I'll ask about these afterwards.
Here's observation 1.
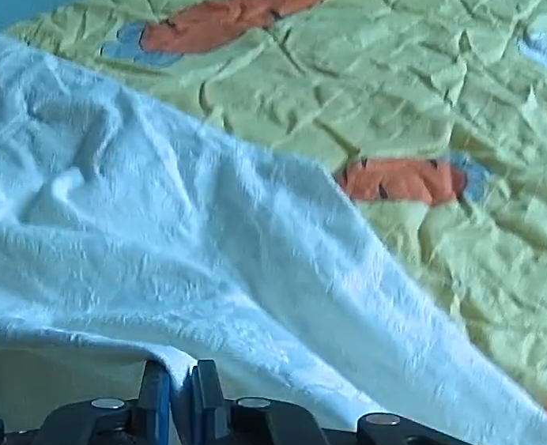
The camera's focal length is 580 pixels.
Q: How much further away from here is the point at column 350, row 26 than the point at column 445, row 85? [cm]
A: about 7.1 centimetres
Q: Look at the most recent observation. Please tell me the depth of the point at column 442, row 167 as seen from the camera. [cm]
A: about 33.7 centimetres
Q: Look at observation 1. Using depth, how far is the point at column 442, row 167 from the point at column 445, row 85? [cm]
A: about 9.4 centimetres
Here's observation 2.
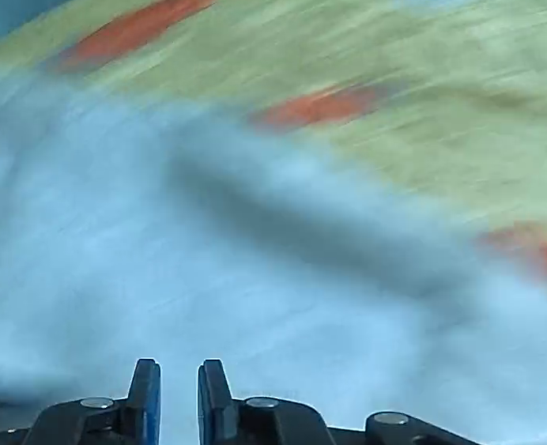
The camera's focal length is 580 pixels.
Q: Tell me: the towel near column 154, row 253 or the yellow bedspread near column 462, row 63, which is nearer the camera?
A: the towel
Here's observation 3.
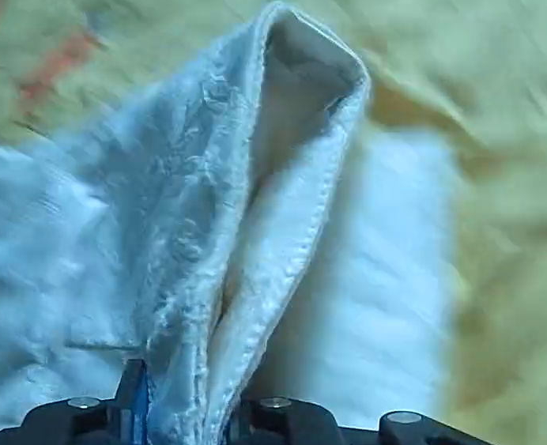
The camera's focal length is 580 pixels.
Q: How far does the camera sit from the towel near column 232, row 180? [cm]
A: about 12.7 centimetres
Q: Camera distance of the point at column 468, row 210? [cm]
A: about 15.6 centimetres
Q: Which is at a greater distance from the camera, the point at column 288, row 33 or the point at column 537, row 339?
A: the point at column 288, row 33
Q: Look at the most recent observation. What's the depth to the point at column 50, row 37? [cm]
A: about 39.8 centimetres
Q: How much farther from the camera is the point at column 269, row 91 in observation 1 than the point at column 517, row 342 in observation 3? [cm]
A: 27.2 centimetres
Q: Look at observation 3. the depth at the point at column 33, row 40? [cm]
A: about 41.6 centimetres
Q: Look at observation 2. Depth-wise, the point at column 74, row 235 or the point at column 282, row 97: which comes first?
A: the point at column 74, row 235
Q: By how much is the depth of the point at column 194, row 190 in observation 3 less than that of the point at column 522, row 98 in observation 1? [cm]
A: 25.3 centimetres
